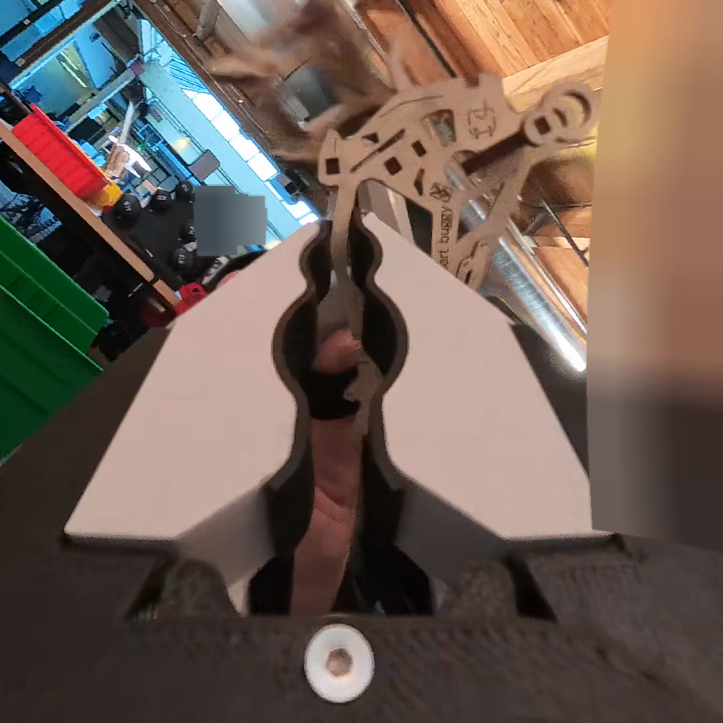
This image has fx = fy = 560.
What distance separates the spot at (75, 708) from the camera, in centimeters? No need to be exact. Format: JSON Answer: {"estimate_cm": 5}
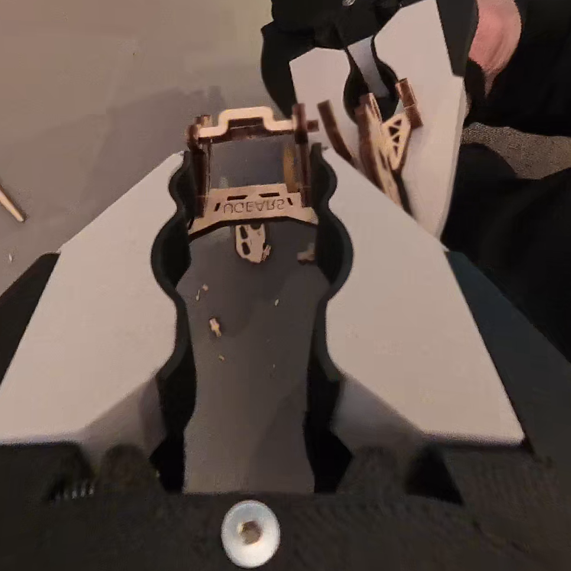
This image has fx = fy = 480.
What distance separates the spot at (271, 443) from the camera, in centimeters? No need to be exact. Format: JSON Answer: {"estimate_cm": 31}
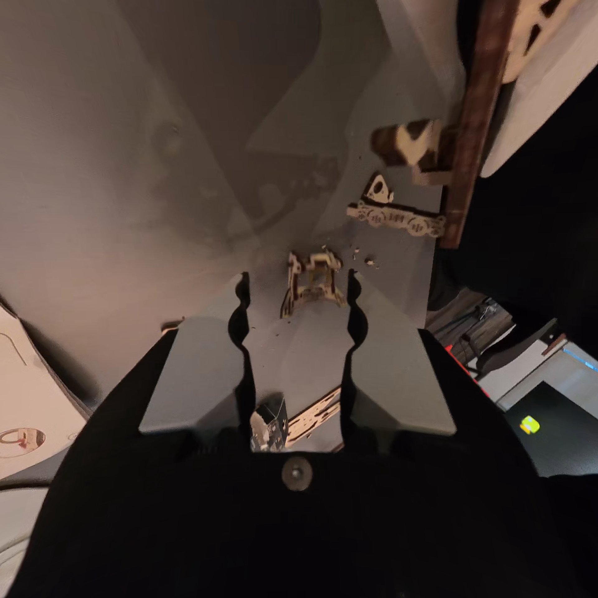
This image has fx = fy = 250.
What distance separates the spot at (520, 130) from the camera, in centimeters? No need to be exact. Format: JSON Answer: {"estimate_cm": 6}
